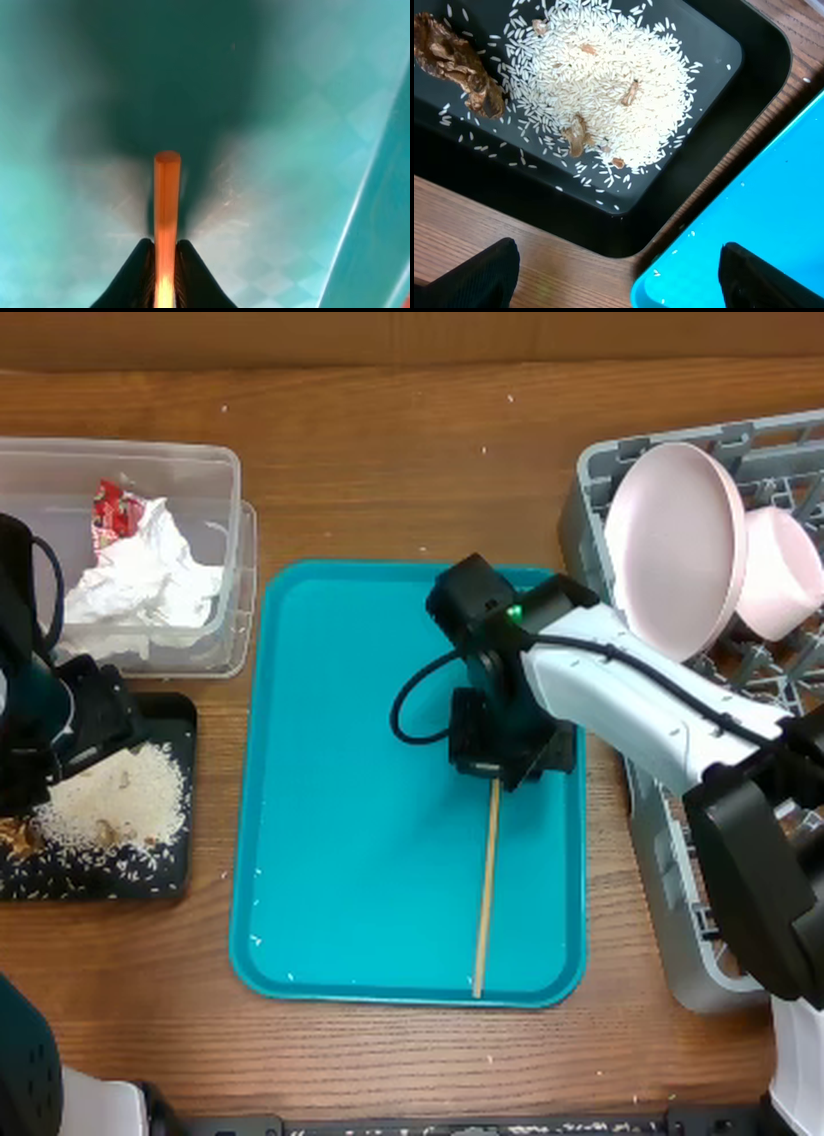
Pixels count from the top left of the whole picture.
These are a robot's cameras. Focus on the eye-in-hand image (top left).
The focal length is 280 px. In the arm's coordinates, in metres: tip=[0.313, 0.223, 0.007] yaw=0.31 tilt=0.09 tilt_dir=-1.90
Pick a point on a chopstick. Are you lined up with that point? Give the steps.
Chopstick: pixel (166, 196)
Spot straight below the gripper: (163, 254)
Error right in the picture: about 0.001 m
Error up in the picture: about 0.024 m
Picture right, in the arm's axes = (cos(yaw), sin(yaw)) = (cos(0.31), sin(0.31)) = (0.952, 0.305)
Picture up, in the arm's axes = (-sin(yaw), cos(yaw)) = (-0.305, 0.952)
Move = error right * picture right + error up * picture up = 0.001 * (0.952, 0.305) + 0.024 * (-0.305, 0.952) = (-0.006, 0.023) m
Target = tip + move = (0.313, 0.223) + (-0.006, 0.023) = (0.307, 0.246) m
Length of the move = sqrt((-0.006)^2 + 0.023^2) = 0.024 m
Lined up (within 0.02 m)? 0.024 >= 0.02, so no
